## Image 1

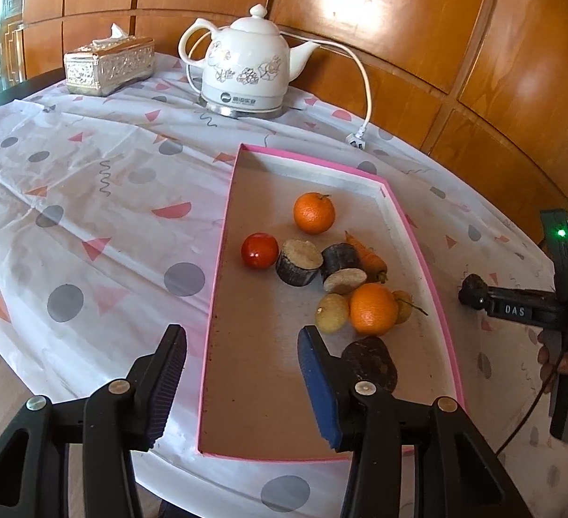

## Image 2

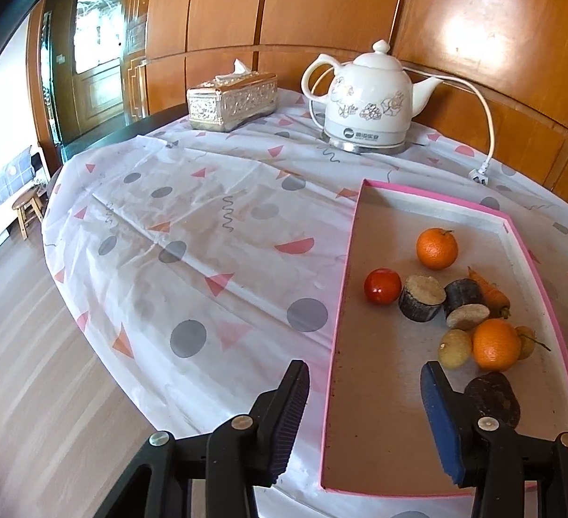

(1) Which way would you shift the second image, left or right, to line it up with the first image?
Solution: left
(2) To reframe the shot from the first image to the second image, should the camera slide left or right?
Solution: left
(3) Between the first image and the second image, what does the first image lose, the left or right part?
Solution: left
